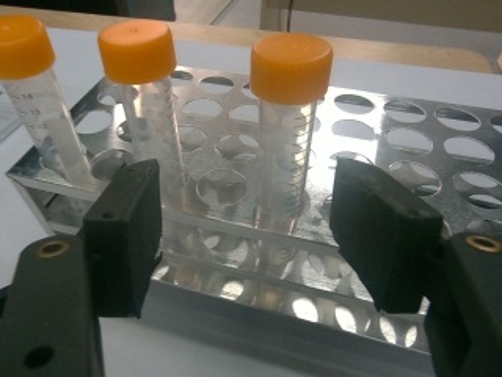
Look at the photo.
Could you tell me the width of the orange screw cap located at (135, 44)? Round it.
2 cm.
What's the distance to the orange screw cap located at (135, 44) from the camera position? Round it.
9 cm.
